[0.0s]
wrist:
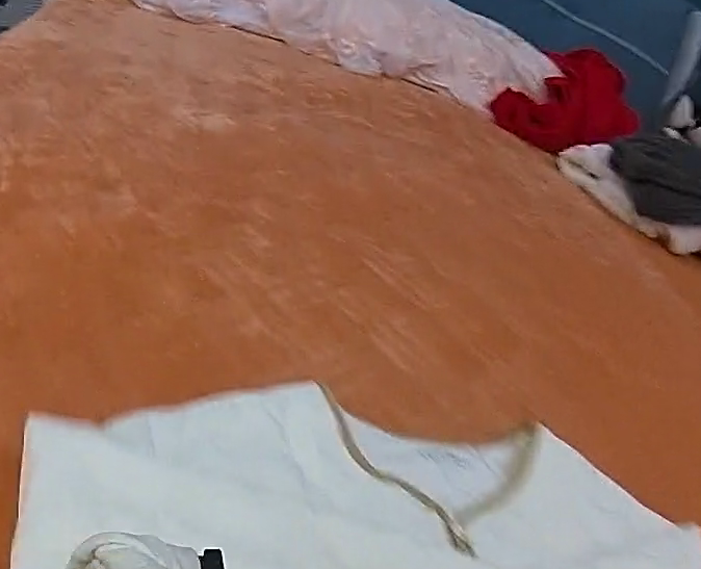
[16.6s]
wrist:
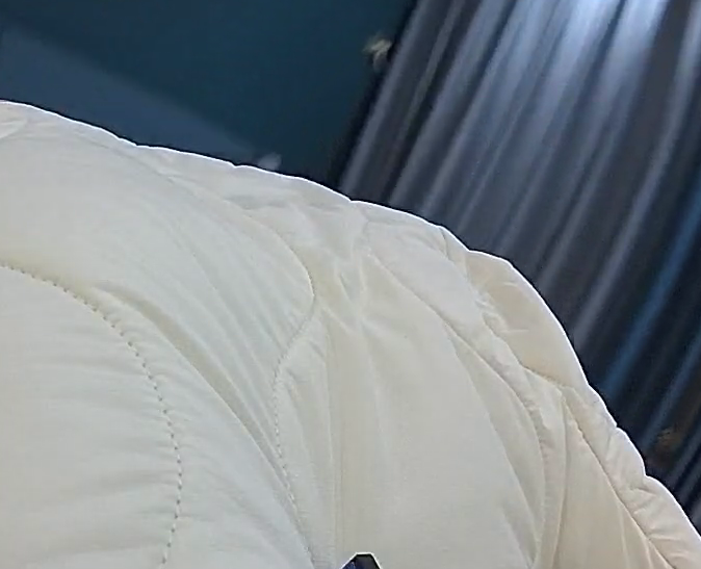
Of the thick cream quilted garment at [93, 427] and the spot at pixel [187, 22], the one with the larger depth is the spot at pixel [187, 22].
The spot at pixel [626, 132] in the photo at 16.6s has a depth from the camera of 177.4 cm.
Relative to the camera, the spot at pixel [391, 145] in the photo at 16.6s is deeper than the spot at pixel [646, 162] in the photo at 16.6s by 64.3 cm.
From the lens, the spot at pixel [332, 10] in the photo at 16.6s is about 224.8 cm away.
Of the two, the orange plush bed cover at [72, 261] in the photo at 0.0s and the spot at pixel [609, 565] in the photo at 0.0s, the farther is the orange plush bed cover at [72, 261] in the photo at 0.0s.
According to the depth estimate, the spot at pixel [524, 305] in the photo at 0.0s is 74.9 cm from the camera.
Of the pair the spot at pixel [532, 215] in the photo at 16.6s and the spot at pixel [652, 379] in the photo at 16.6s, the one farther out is the spot at pixel [532, 215] in the photo at 16.6s.
